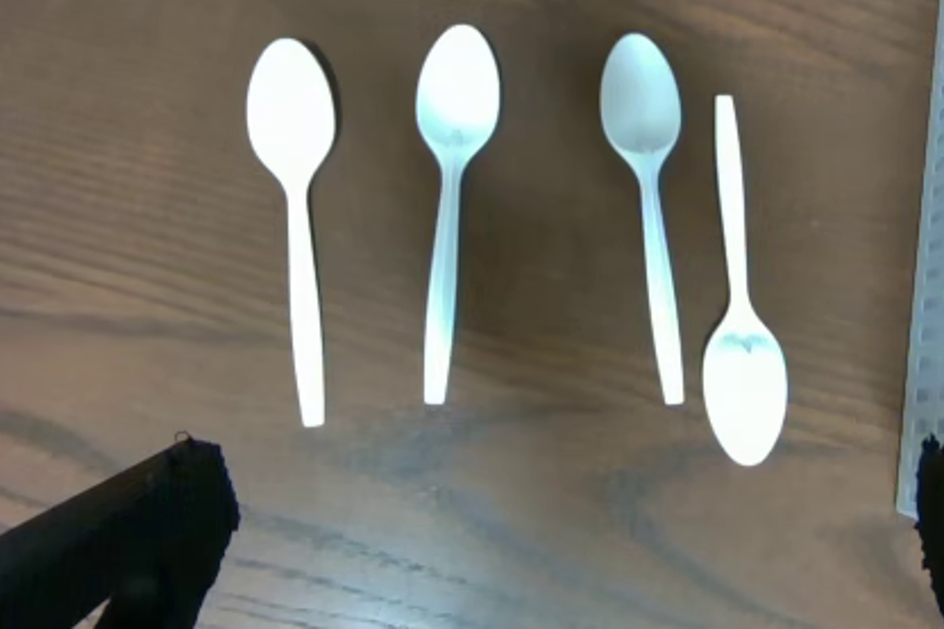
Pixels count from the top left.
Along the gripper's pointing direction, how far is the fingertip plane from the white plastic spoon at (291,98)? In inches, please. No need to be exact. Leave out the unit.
10
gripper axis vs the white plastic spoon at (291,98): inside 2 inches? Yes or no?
no
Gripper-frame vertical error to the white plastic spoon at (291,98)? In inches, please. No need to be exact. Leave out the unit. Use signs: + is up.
-1
